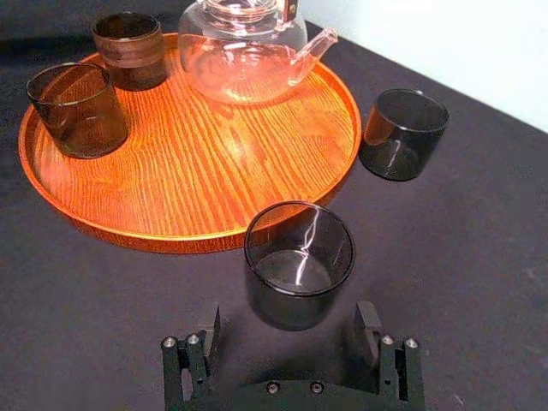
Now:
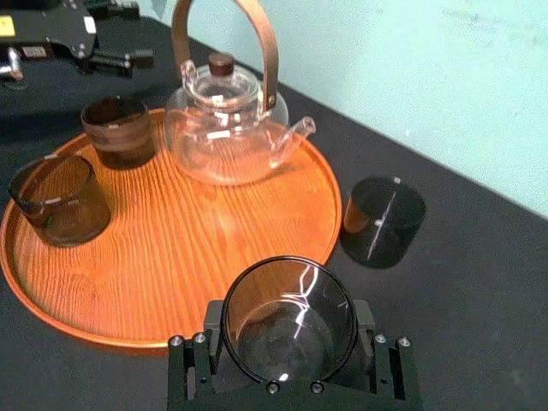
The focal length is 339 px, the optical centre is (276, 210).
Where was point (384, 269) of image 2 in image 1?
[404, 182]
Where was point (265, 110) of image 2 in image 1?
[285, 21]
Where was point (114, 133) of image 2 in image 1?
[127, 46]
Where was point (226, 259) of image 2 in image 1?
[247, 170]
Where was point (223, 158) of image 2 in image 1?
[239, 75]
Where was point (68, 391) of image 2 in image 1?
[103, 280]
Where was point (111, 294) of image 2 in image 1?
[136, 200]
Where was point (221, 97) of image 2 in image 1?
[238, 6]
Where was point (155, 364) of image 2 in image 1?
[183, 259]
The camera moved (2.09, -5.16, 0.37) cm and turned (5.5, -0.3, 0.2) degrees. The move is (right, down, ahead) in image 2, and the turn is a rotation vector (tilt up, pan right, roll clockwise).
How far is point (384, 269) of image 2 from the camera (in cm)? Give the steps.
Match in image 1: (404, 182)
Lens distortion: small
Corrected for the turn = (404, 182) rotated by (-5.5, 0.3, -0.2) degrees = (406, 214)
Parallax in y = 214 - 269 = -55 px
Pixels from centre = 214 - 210 = 4 px
Depth = (focal length * move down - pixels from centre * move ahead) / parallax = (339 * (-5.16) - 4 * 0.37) / (-55) = (-1749.24 - 1.48) / (-55) = -1750.72 / (-55) = 31.8 cm
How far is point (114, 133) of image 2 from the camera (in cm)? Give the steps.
Match in image 1: (127, 46)
Lens distortion: small
Corrected for the turn = (127, 46) rotated by (-5.5, 0.3, -0.2) degrees = (135, 85)
Parallax in y = 85 - 133 = -48 px
Pixels from centre = 85 - 210 = -125 px
Depth = (focal length * move down - pixels from centre * move ahead) / parallax = (339 * (-5.16) - (-125) * 0.37) / (-48) = (-1749.24 - (-46.25)) / (-48) = -1702.99 / (-48) = 35.5 cm
